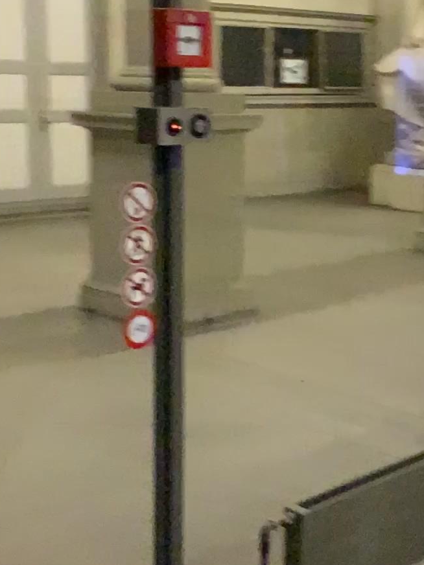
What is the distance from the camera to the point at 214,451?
437cm

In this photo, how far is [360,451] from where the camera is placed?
15.0 feet

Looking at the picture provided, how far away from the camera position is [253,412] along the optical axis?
4809 mm

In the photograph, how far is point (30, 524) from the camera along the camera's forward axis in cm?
371
